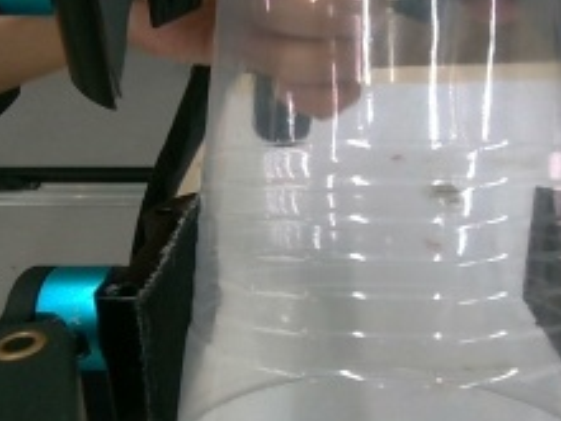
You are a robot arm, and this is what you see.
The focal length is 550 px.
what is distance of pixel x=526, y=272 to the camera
I'd estimate 0.068 m.

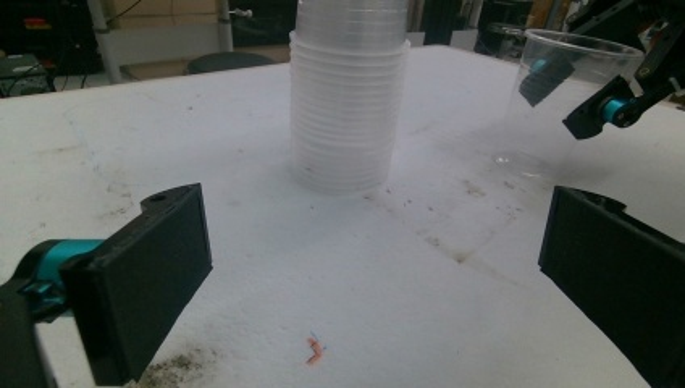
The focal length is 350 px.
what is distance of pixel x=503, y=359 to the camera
I'd estimate 0.141 m.

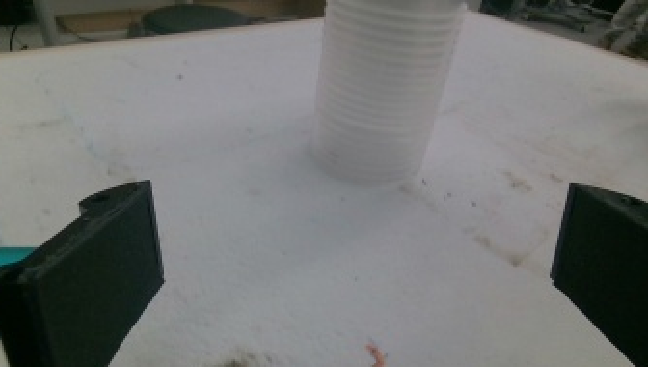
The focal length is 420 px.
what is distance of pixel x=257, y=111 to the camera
I'd estimate 0.300 m.

